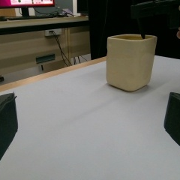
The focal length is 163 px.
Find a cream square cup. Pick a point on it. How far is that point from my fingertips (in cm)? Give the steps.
Where the fingertips would meet: at (87, 100), depth ≈ 11.4 cm
Cream square cup: at (130, 61), depth ≈ 31.7 cm
Forward = object depth - fingertip depth = 31.7 - 11.4 = 20.3 cm
Right of the fingertips ≈ 10.3 cm
Down from the fingertips ≈ -6.2 cm
Distance = sqrt(forward^2 + right^2 + down^2) = sqrt(20.3^2 + 10.3^2 + (-6.2)^2) = 23.6 cm
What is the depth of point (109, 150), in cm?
20.7
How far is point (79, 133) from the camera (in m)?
0.240
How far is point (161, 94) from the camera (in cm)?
33.6
